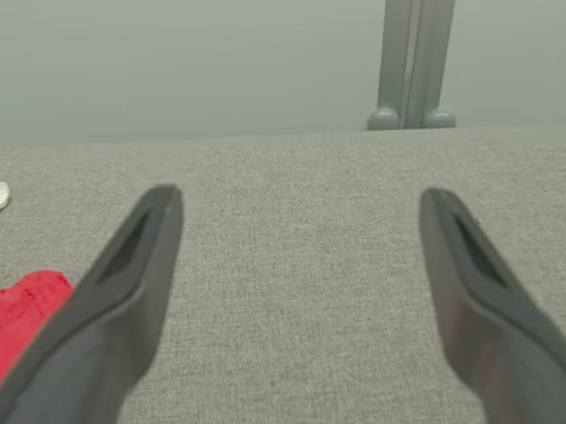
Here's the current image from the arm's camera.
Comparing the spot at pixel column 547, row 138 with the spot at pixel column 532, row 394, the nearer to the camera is the spot at pixel column 532, row 394.
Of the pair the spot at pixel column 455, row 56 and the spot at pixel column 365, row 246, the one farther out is the spot at pixel column 455, row 56.
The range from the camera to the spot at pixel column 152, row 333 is 3.4 inches.
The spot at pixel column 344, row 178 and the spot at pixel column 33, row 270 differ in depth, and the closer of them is the spot at pixel column 33, row 270.
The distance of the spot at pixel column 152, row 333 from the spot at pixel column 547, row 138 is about 15.2 inches.
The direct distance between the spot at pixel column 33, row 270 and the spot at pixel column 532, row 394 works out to 10.5 inches.
